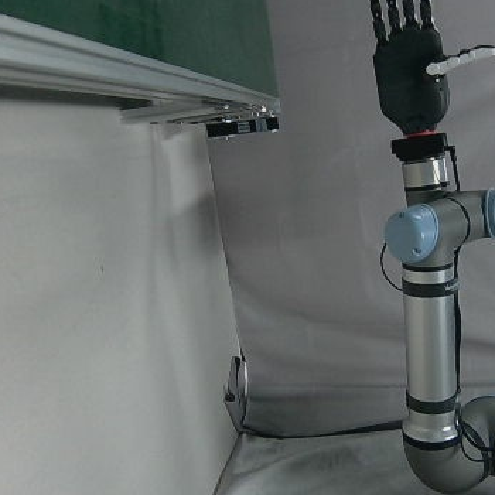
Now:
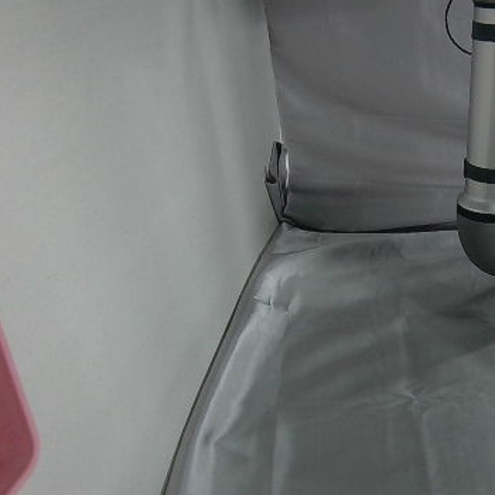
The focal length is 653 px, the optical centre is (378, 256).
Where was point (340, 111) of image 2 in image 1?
[294, 323]
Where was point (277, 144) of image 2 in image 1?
[236, 359]
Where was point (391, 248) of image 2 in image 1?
[347, 454]
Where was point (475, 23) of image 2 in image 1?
[404, 280]
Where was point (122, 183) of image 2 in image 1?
[89, 472]
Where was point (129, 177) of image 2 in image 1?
[96, 463]
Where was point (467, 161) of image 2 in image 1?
[408, 394]
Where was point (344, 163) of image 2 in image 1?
[300, 369]
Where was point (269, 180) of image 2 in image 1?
[228, 398]
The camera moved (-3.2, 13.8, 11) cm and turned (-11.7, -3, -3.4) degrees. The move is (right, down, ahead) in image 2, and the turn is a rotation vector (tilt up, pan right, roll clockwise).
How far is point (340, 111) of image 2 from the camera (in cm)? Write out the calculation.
Match in image 1: (294, 323)
Lens distortion: small
With the camera's turn undone = (294, 323) rotated by (11.7, 3, 3.4) degrees = (329, 185)
Disparity in y = 185 - 111 = 74 px
Pixels from centre = 185 - 256 = -71 px
Depth = (focal length × move down - pixels from centre × move ahead) / disparity = (653 × 13.8 - (-71) × 11) / 74 = (9011.4 - (-781)) / 74 = 9792.4 / 74 = 132.3 cm
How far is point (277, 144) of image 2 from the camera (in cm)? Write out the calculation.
Match in image 1: (236, 359)
Lens distortion: small
With the camera's turn undone = (236, 359) rotated by (11.7, 3, 3.4) degrees = (271, 217)
Disparity in y = 217 - 144 = 73 px
Pixels from centre = 217 - 256 = -39 px
Depth = (focal length × move down - pixels from centre × move ahead) / disparity = (653 × 13.8 - (-39) × 11) / 73 = (9011.4 - (-429)) / 73 = 9440.4 / 73 = 129.3 cm
